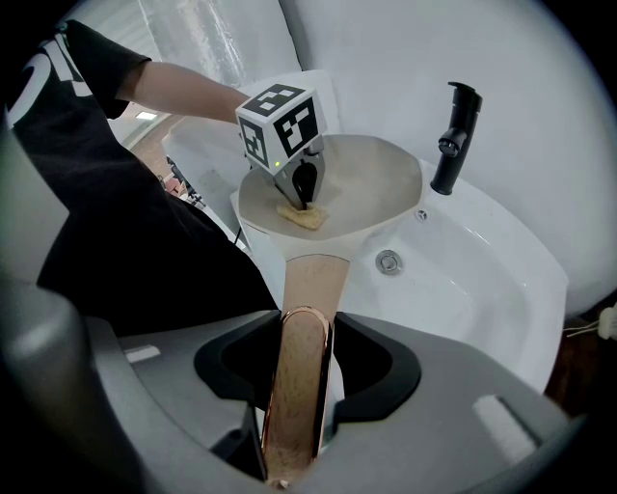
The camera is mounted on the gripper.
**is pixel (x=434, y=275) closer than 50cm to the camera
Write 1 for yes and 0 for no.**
1

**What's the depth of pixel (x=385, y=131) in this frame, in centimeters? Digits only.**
31.6

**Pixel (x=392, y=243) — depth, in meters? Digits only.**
0.279

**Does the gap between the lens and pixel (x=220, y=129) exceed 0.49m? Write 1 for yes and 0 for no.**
0

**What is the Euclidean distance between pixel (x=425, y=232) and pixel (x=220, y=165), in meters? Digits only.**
0.500

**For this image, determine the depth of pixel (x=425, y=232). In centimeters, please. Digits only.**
23.5

